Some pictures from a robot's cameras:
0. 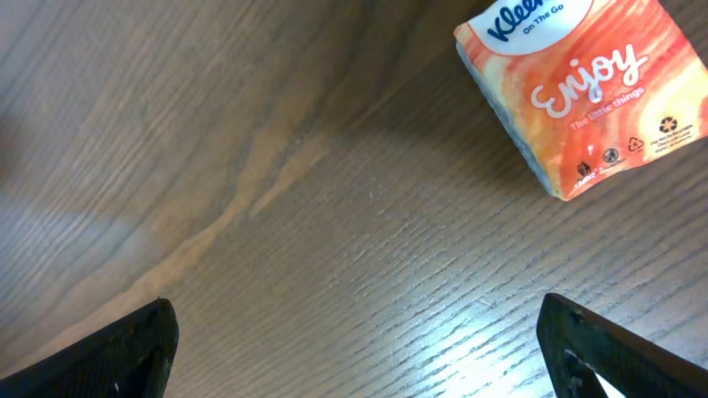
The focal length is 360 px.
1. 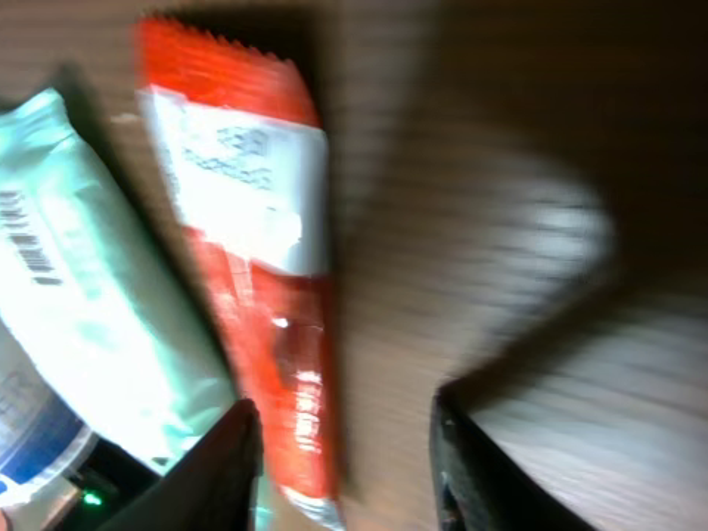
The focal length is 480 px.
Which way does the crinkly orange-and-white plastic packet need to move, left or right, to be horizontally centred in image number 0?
left
